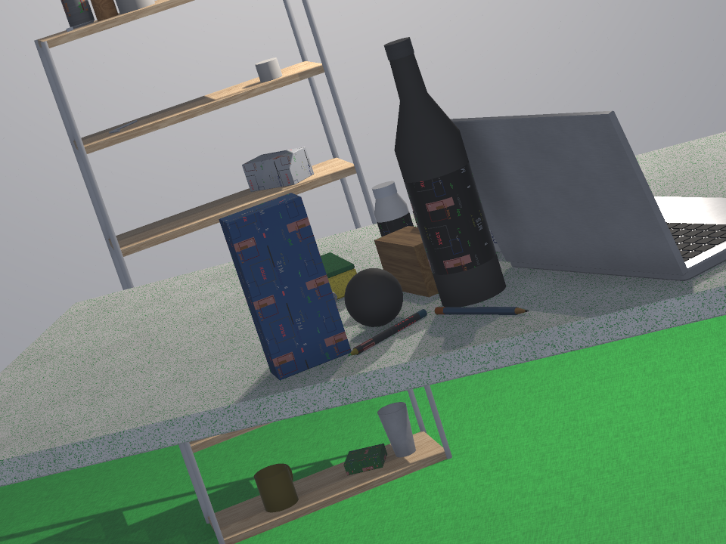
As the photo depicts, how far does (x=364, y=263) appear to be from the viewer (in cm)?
219.1

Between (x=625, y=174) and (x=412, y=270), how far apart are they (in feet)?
1.190

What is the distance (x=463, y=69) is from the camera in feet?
17.739

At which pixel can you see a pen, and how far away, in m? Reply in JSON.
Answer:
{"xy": [389, 332], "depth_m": 1.820}

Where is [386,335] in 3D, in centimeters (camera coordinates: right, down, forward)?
(2.6, 6.9, 181.8)

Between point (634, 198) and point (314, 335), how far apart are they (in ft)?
1.241

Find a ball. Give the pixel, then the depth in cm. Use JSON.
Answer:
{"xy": [373, 297], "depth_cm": 183.9}

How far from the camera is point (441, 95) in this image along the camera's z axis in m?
5.402

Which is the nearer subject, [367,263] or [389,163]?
[367,263]

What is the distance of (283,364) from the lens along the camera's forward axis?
70.52 inches

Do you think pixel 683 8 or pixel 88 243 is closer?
pixel 88 243

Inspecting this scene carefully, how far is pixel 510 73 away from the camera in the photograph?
5451mm

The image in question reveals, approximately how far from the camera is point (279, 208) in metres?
1.764

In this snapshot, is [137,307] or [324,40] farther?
[324,40]

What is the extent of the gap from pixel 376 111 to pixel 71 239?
3.476 ft

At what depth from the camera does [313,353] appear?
1799 millimetres

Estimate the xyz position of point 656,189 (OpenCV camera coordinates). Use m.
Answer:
(0.371, -0.105, 2.092)

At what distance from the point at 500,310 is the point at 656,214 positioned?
0.209 m

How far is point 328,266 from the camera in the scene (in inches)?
81.78
